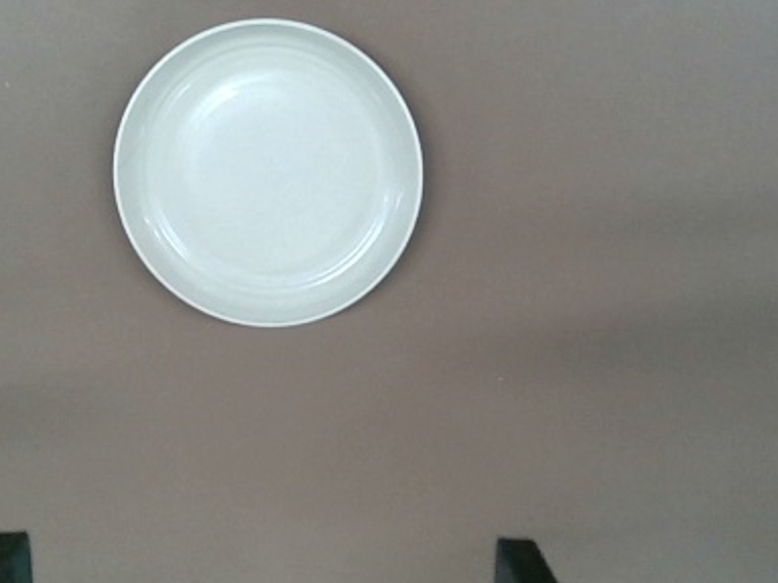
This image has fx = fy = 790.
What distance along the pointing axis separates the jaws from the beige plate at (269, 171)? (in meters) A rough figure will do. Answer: 0.37 meters
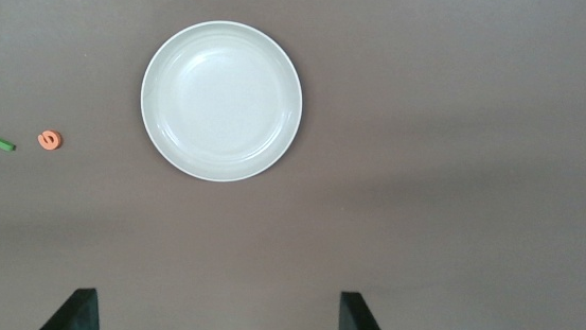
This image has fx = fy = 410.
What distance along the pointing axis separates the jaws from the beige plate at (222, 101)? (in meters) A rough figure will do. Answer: 0.37 meters
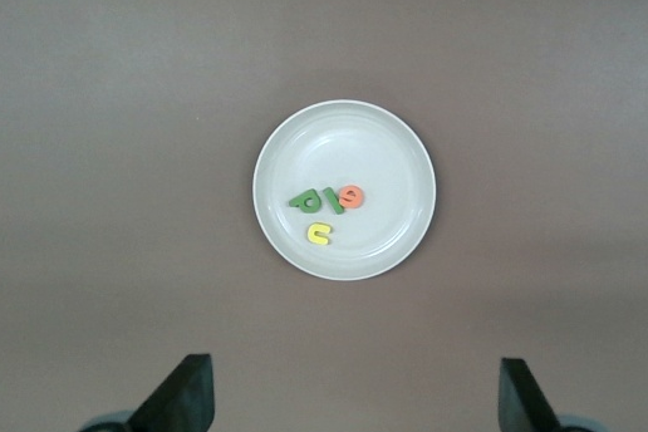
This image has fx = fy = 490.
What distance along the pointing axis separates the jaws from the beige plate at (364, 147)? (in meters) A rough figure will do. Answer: 0.39 meters
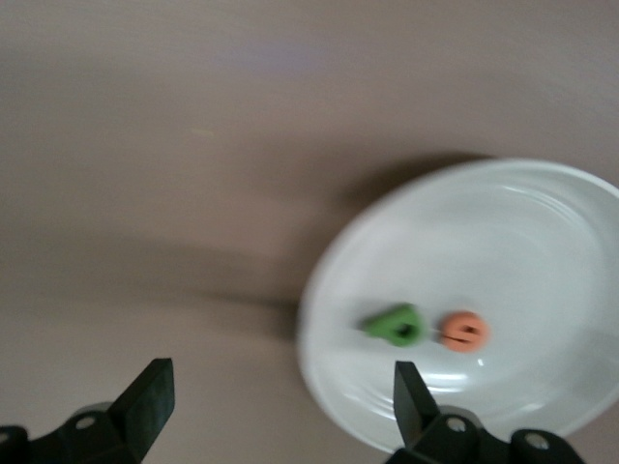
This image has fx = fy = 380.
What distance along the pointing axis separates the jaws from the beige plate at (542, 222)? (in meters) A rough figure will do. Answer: 0.04 meters
